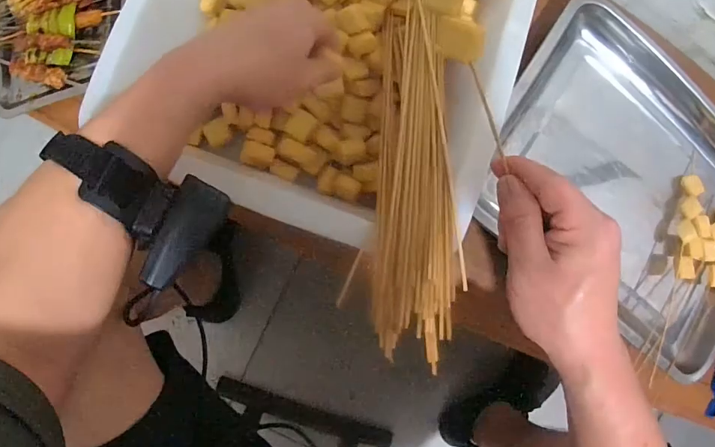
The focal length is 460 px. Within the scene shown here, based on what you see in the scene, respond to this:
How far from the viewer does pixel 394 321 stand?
29.8 centimetres

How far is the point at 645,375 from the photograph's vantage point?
40.2cm

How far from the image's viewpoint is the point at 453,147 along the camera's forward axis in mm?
342

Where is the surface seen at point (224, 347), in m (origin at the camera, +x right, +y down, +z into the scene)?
(-0.229, 0.213, 0.750)

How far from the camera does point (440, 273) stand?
0.317m

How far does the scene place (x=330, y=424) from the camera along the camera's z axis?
2.403 ft

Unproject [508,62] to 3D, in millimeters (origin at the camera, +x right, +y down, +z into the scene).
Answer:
(120, -129, 339)

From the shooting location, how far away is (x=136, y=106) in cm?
23.9

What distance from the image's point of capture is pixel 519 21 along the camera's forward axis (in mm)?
339

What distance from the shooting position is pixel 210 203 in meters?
0.269

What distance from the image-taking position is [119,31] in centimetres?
32.2
